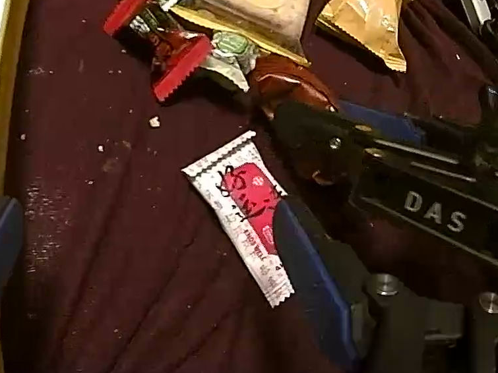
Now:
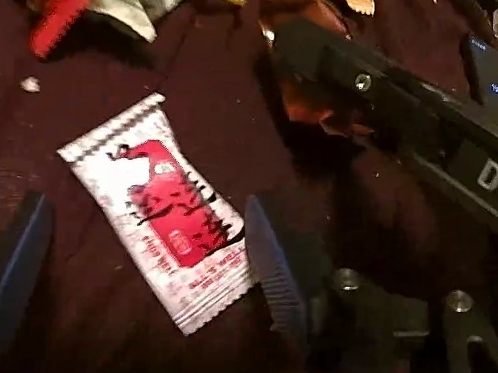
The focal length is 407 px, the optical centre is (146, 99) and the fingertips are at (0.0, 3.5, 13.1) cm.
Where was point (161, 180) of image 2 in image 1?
[257, 190]
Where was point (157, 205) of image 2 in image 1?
[254, 208]
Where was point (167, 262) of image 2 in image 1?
[260, 250]
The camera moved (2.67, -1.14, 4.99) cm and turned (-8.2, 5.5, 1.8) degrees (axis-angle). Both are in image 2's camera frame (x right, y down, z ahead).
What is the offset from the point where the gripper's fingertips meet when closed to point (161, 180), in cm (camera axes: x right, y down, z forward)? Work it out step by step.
Same point in image 1: (257, 190)
Lens distortion: too large to triangulate
Depth ≈ 12.3 cm
Right of the camera = (x - centre x) × depth / focal length = (161 - 146) × 12.3 / 407 = 0.5 cm
Down from the camera = (y - centre y) × depth / focal length = (180 - 99) × 12.3 / 407 = 2.4 cm
Offset = (right, down, depth) - fingertips = (0.5, 2.4, 12.3) - (0.0, 3.5, 13.1) = (0.5, -1.1, -0.8) cm
Between the fingers? maybe
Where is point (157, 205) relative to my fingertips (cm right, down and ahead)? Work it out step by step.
Same point in image 1: (254, 208)
Lens distortion: too large to triangulate
Depth ≈ 12.0 cm
Right of the camera = (x - centre x) × depth / focal length = (157 - 146) × 12.0 / 407 = 0.3 cm
Down from the camera = (y - centre y) × depth / focal length = (205 - 99) × 12.0 / 407 = 3.1 cm
Offset = (right, down, depth) - fingertips = (0.3, 3.1, 12.0) - (0.0, 3.5, 13.1) = (0.3, -0.4, -1.1) cm
Between the fingers? yes
